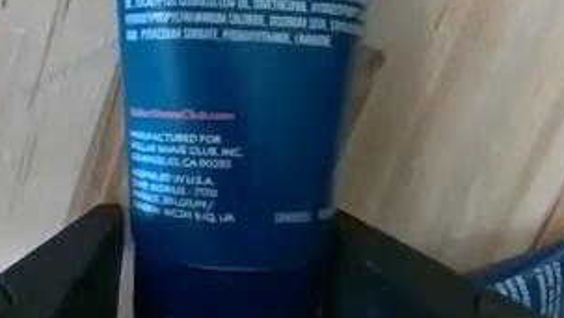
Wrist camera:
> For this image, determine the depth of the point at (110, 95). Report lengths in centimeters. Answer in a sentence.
From the viewpoint of this photo, the point at (110, 95) is 9.9 cm away.
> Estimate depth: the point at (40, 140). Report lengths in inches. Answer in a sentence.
The point at (40, 140) lies at roughly 3.8 in from the camera.
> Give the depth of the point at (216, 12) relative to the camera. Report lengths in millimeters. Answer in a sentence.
The point at (216, 12) lies at roughly 78 mm from the camera.
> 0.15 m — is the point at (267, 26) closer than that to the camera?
Yes
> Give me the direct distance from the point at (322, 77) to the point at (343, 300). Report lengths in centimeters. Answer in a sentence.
The distance from the point at (322, 77) to the point at (343, 300) is 3.4 cm.
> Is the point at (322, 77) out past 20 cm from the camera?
No
